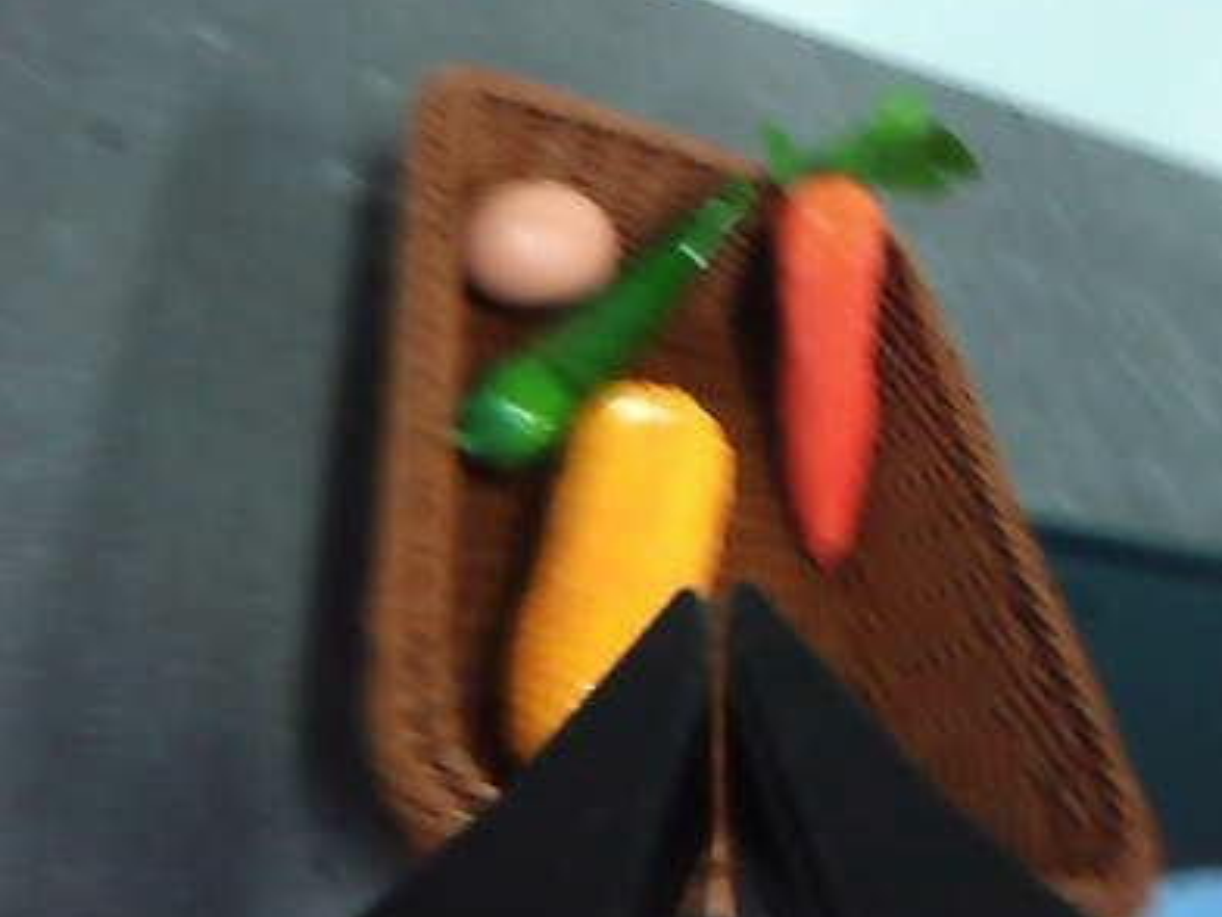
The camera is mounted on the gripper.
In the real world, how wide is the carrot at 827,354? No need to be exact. About 0.03 meters.
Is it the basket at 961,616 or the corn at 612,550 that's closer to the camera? The corn.
